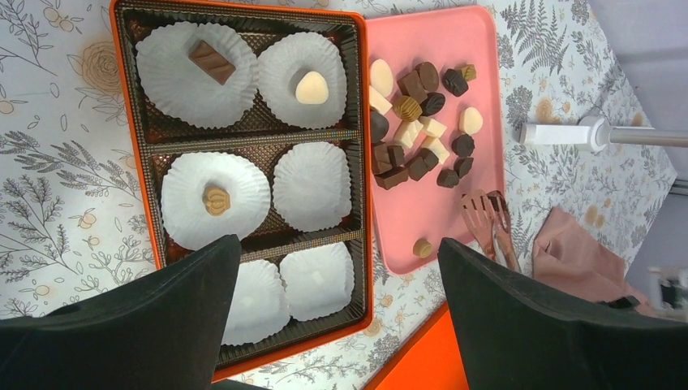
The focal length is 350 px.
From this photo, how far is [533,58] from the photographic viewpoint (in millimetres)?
505

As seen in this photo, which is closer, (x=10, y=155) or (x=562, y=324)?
(x=562, y=324)

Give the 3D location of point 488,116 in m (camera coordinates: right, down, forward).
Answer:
(0.197, -0.114, 0.481)

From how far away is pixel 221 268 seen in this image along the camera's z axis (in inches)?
4.91

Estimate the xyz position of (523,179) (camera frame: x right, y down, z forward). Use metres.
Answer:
(0.282, -0.030, 0.550)

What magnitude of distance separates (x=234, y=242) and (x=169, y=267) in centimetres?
3.8

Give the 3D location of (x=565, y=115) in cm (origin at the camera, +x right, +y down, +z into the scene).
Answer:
(36.1, -13.6, 56.7)

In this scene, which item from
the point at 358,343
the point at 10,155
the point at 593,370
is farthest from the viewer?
the point at 358,343

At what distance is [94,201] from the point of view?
29.5cm

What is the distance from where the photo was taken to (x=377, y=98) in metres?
0.377

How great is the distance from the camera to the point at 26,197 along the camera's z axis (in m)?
0.274

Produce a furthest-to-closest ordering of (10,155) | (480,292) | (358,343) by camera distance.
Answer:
(358,343), (10,155), (480,292)

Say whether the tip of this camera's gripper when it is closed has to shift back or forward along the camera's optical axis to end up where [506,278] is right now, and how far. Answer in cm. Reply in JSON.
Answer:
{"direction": "back", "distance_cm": 5.2}

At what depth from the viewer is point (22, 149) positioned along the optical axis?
26.7cm

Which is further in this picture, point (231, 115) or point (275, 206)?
point (275, 206)

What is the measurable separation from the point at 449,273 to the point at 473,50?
1.309 feet

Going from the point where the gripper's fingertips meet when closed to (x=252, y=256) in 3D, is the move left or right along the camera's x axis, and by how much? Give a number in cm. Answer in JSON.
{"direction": "left", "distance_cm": 8.4}

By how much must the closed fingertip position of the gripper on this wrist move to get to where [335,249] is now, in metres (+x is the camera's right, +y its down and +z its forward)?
(-0.010, 0.039, 0.254)

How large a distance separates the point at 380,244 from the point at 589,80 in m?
0.469

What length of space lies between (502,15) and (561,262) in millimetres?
402

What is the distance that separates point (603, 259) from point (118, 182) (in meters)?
0.728

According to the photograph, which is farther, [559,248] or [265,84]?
[559,248]

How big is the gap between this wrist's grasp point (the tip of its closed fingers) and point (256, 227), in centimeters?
21.0

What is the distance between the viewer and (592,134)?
22.22 inches

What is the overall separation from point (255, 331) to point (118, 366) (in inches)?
12.65

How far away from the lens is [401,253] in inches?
18.08

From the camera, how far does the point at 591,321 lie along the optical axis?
0.062 m
